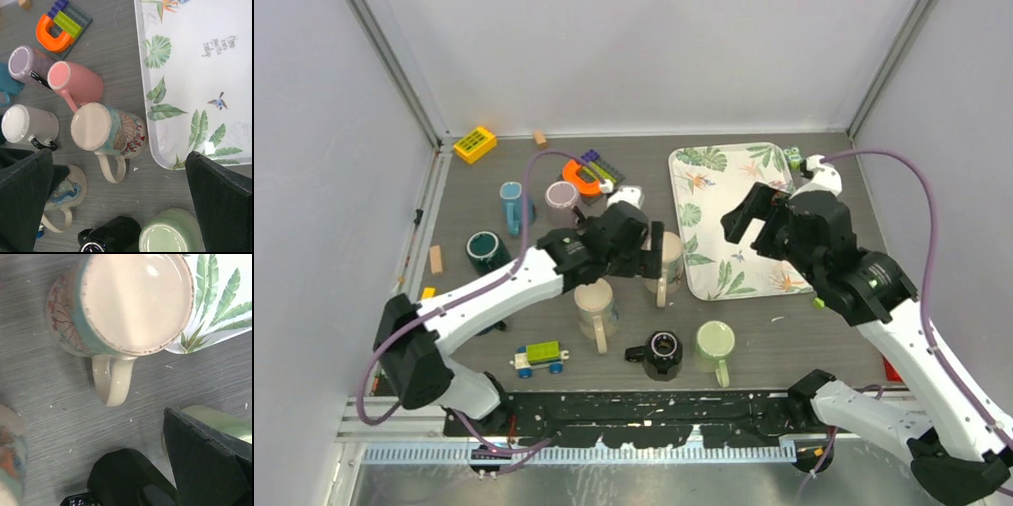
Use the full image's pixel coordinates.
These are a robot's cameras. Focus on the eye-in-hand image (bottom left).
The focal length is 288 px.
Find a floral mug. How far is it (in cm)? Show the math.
Location: (135, 294)
Opposite edges: (86, 257), (160, 350)
Span in pixels = √((160 − 86)² + (350 − 257)²) = 119 px
Real span ≈ 7.1 cm
Distance = focal length × real span ÷ span in pixels = 288 × 7.1 ÷ 119 = 17.2 cm
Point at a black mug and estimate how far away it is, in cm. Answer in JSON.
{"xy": [121, 486], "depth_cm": 27.7}
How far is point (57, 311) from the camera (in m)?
0.226
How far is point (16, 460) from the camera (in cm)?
21.5
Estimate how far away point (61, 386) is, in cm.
31.1
